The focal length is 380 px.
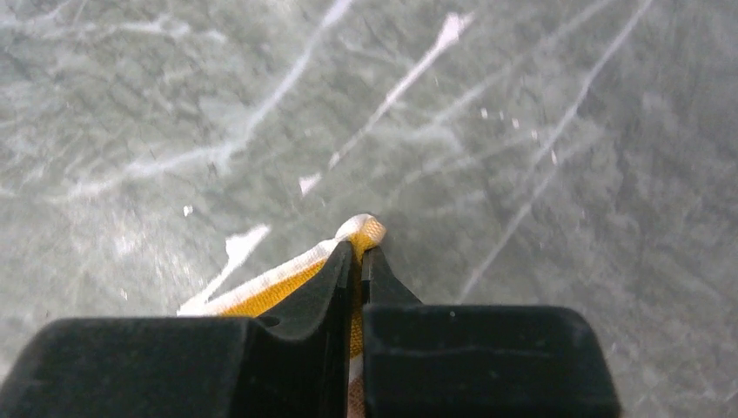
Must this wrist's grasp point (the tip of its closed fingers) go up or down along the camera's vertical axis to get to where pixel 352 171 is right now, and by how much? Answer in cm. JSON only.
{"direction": "up", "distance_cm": 3.3}

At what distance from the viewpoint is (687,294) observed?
156 mm

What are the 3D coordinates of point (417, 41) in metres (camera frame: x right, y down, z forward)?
(0.016, -0.065, 0.149)

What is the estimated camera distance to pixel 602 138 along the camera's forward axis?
0.151 metres

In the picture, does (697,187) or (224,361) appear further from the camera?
(697,187)

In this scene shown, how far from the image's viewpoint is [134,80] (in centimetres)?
14.9

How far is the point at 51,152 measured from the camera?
0.496 feet

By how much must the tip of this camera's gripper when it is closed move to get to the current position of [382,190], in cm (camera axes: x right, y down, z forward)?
(0.8, -2.6, 0.3)

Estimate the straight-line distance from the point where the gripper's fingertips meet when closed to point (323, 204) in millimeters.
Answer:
26

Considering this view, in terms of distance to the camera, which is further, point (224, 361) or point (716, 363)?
point (716, 363)

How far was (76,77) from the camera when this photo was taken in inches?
5.87

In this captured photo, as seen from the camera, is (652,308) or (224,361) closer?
(224,361)

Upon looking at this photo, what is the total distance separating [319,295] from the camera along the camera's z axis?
9.1 cm

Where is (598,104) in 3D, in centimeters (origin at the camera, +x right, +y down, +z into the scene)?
(8.9, -4.1, 15.0)

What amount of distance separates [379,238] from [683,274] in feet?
0.419

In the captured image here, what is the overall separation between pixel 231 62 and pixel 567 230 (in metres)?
0.151

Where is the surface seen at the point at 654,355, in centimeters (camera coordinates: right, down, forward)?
(11.7, 6.3, 15.8)

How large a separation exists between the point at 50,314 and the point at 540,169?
21.1 cm

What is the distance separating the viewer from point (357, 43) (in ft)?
0.488

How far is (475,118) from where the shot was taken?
151 millimetres

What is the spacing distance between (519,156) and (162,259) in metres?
0.152

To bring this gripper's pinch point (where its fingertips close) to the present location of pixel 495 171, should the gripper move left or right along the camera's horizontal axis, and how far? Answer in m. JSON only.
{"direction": "right", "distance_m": 0.054}

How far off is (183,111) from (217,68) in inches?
0.87

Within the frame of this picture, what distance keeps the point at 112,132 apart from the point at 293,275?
9.3 centimetres

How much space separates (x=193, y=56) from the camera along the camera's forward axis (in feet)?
0.488
